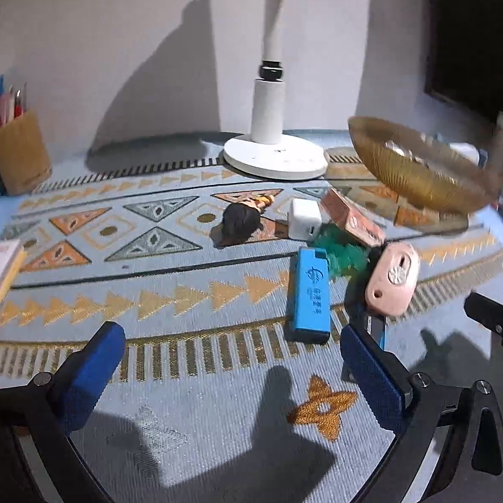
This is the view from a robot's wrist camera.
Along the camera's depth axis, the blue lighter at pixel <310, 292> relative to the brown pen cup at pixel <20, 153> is closer.
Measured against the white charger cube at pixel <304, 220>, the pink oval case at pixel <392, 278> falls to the right in the image.
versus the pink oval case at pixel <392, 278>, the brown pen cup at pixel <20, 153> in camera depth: farther
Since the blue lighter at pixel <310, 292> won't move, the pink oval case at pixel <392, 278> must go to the left in the image to meet it.
